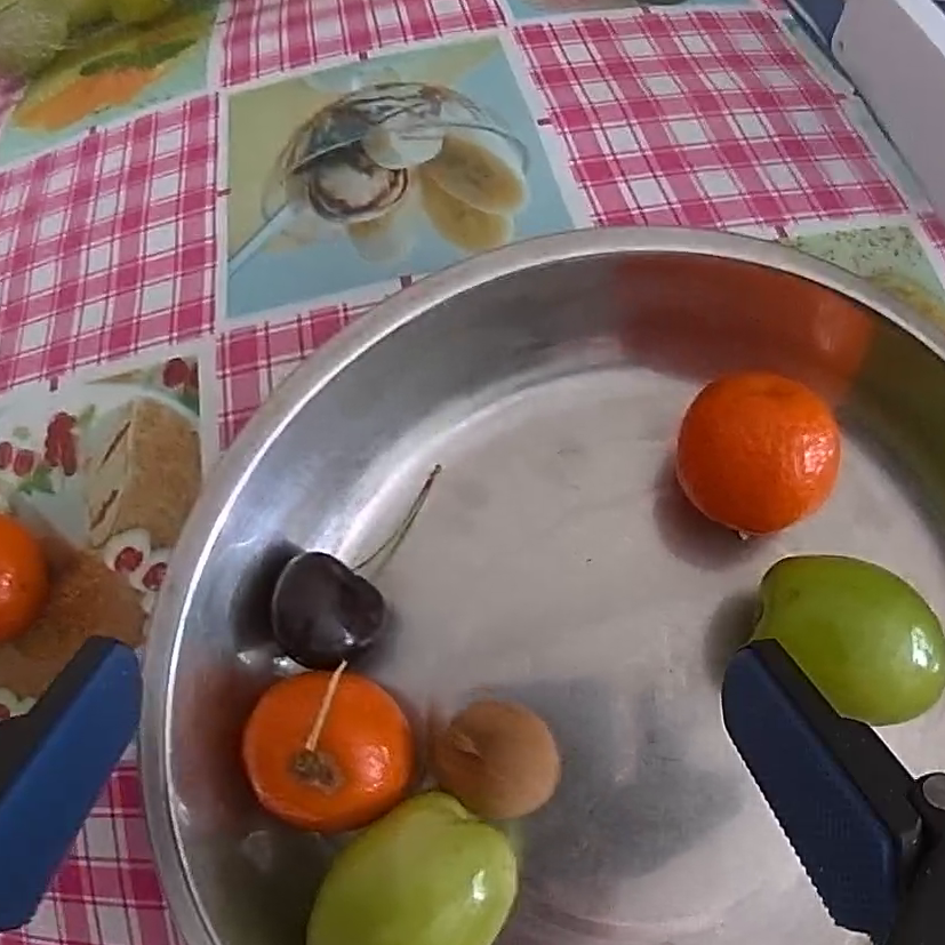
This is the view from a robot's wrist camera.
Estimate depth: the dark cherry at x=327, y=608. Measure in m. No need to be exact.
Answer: 0.15 metres
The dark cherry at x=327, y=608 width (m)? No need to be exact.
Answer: 0.03 metres
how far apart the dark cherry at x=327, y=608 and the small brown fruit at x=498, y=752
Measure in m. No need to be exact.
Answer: 0.05 metres
